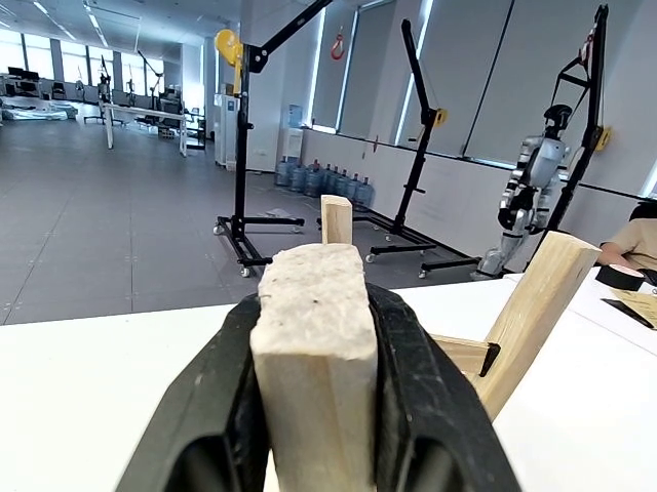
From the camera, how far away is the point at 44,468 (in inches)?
9.20

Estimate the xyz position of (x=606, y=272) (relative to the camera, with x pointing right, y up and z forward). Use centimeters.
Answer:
(73.8, -1.0, 82.7)

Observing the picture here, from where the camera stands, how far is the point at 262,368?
6.0cm

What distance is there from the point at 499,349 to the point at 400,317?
0.533ft

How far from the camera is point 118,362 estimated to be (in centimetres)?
33.7

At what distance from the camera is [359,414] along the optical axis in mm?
63

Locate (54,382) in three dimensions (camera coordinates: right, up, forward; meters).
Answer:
(-0.266, -0.112, 0.301)

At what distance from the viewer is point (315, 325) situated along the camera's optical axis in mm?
64

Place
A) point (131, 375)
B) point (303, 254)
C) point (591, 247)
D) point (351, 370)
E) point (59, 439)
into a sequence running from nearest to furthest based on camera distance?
point (351, 370), point (303, 254), point (591, 247), point (59, 439), point (131, 375)

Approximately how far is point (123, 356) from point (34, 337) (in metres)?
0.10

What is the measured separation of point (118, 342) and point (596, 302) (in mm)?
913

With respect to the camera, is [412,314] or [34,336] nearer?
[412,314]

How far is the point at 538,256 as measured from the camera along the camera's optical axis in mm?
182

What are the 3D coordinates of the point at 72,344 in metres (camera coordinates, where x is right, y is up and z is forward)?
(-0.285, -0.085, 0.346)

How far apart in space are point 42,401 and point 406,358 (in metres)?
0.37

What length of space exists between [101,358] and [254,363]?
1.208ft

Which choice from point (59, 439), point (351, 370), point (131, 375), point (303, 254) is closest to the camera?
point (351, 370)

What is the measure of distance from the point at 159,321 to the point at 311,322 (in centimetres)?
40.6

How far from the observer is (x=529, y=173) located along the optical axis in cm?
173.4

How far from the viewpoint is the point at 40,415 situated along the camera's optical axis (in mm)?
270

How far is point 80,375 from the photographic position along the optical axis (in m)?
0.31

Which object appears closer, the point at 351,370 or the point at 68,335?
the point at 351,370

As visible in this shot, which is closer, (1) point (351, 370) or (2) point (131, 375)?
(1) point (351, 370)
